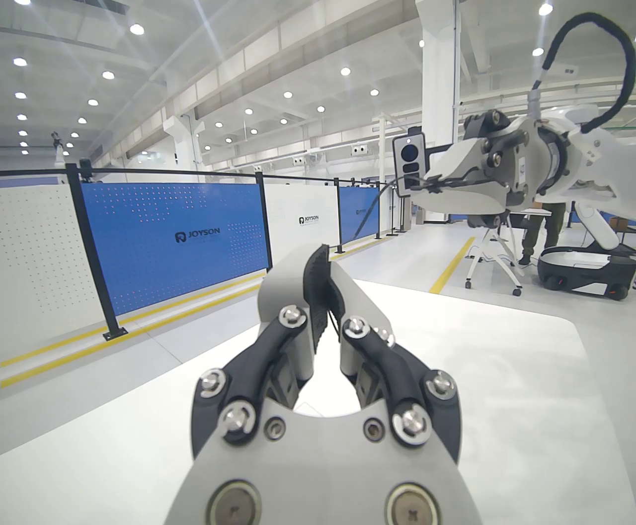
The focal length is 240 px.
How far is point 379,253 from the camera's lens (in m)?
3.46

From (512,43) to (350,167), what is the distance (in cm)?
344.8

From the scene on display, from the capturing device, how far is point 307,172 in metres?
5.62

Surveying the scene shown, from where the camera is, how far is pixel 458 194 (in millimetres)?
142

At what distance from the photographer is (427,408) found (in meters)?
0.07

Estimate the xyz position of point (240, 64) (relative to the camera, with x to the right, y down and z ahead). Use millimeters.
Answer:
(-1448, -3425, 3946)

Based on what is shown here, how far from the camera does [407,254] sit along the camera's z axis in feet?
10.63

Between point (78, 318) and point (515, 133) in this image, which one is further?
point (78, 318)

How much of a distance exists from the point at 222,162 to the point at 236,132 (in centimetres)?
76.2

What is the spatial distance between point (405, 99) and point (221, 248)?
4698 mm

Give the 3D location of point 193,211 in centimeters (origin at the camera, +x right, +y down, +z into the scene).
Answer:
(-109.4, -42.5, 196.2)

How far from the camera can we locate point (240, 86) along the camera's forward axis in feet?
15.09

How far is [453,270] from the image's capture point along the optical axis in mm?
2438

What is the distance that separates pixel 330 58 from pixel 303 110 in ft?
4.32

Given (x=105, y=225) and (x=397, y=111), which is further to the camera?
(x=397, y=111)

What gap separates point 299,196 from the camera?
293.5cm

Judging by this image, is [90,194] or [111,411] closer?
[111,411]

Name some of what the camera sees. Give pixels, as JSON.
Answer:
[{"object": "strap", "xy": [370, 209]}]
